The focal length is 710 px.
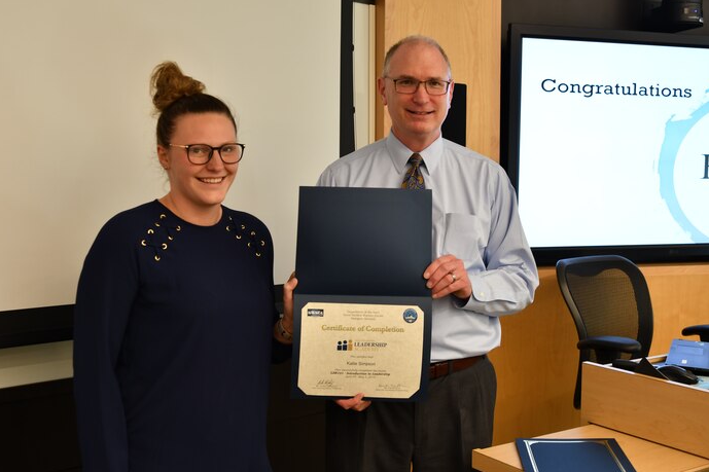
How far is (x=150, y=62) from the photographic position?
8.19ft

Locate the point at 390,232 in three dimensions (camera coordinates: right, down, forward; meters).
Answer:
(0.09, -0.01, 1.84)

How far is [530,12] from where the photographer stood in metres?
4.07

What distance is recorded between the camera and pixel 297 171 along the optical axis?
297cm

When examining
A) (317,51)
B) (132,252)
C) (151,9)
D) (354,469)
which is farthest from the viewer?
(317,51)

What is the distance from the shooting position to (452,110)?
140 inches

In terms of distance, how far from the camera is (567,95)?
391 cm

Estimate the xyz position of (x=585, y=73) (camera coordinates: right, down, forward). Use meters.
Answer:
(1.28, -0.90, 3.93)

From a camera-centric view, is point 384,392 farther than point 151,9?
No

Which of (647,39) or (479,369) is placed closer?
(479,369)

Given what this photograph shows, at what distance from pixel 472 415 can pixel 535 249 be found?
1978 mm

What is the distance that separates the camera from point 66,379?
2352mm

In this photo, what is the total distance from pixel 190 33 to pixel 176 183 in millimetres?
1075

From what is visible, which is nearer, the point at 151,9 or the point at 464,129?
the point at 151,9

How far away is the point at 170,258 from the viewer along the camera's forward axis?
165cm

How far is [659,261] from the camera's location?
416 centimetres

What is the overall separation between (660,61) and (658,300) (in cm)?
138

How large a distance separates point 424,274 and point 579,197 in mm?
2432

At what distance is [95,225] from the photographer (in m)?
2.38

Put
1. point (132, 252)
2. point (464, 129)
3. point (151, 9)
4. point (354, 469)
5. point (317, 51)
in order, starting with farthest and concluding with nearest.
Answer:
point (464, 129) > point (317, 51) > point (151, 9) > point (354, 469) > point (132, 252)

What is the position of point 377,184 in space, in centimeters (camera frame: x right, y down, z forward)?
(7, -16, 218)

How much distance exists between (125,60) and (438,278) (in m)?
1.36

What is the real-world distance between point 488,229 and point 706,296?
8.75ft
